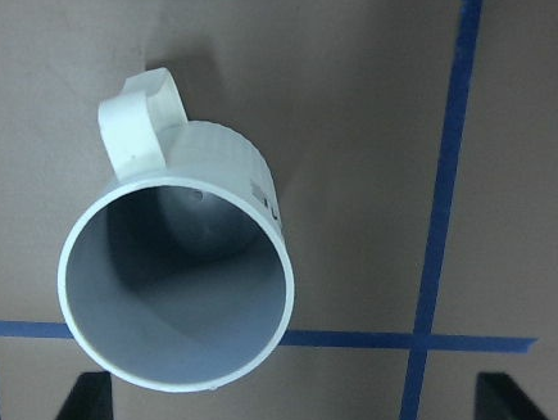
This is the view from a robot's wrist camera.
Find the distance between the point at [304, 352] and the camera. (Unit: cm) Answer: 30.7 cm
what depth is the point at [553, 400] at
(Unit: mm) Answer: 326 mm
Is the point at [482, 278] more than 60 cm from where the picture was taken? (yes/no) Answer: No
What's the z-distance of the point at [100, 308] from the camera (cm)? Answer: 21.8 cm
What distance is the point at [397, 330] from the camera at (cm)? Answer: 30.5 cm
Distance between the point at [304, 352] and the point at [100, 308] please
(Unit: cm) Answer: 12.4 cm
